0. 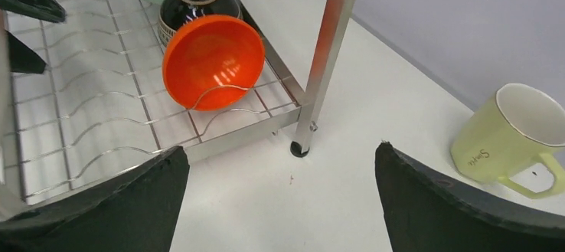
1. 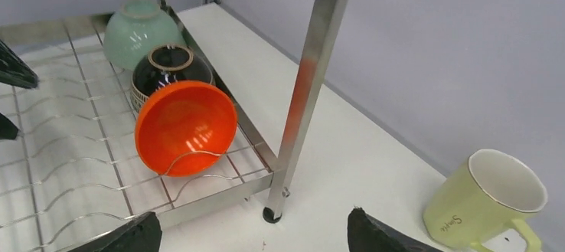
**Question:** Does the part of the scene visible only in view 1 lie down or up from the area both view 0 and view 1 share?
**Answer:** up

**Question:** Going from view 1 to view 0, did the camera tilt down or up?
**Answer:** down

